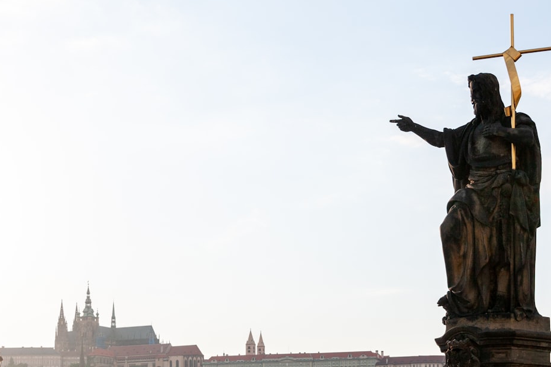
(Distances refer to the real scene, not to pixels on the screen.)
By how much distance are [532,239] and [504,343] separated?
0.82 meters

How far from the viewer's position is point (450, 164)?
8.23 metres

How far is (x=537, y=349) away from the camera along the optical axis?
7609mm

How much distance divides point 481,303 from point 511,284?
251 millimetres

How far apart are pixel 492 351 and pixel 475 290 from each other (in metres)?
0.48

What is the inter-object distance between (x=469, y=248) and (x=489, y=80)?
130 centimetres

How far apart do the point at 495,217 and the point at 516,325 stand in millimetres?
778

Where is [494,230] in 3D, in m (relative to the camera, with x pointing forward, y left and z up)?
(7.73, -1.57, -0.34)

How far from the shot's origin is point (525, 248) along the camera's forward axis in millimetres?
7723

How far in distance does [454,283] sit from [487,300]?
0.87 feet

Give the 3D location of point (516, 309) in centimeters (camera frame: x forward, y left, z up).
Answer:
(756, -168, -89)

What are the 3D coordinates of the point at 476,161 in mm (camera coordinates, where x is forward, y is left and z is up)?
(7940, -1477, 161)

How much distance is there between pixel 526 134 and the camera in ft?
25.4

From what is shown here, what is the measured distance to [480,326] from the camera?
7615 mm

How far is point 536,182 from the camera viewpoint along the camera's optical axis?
7.83m

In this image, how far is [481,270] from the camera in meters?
7.75

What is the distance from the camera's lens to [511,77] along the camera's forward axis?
7.84 m

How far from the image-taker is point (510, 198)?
771 cm
